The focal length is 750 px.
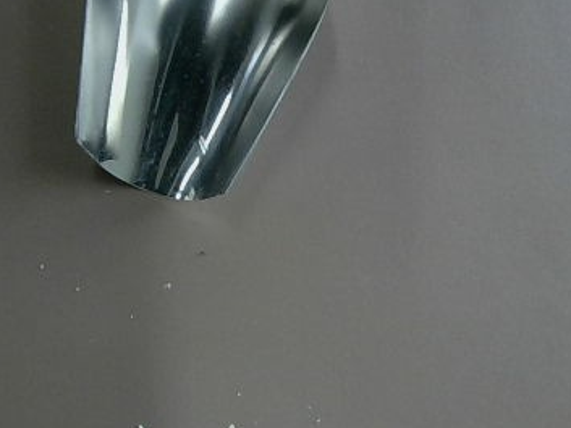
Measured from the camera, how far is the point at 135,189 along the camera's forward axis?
33.6 cm

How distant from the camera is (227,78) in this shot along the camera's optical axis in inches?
12.29

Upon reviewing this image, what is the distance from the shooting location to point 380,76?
336 mm

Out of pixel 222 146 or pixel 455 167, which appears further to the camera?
pixel 455 167

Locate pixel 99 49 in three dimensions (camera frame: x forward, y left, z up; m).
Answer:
(0.304, 0.077, 0.068)

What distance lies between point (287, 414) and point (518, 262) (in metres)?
0.124

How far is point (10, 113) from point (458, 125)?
202 millimetres

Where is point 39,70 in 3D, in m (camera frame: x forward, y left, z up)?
(0.334, 0.111, 0.065)

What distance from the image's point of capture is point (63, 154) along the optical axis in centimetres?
33.6

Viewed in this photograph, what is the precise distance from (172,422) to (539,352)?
16.7 centimetres

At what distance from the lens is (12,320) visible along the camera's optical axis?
1.109 feet

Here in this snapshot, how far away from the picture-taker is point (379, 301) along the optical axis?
340 millimetres

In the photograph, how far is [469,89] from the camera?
0.337 meters

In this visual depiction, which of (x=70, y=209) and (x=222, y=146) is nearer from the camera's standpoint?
(x=222, y=146)

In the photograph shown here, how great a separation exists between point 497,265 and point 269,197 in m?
0.108

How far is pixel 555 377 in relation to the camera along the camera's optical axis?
343 mm

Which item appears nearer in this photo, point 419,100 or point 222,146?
point 222,146

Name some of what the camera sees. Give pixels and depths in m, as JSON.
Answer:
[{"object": "metal scoop", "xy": [203, 23], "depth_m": 0.309}]
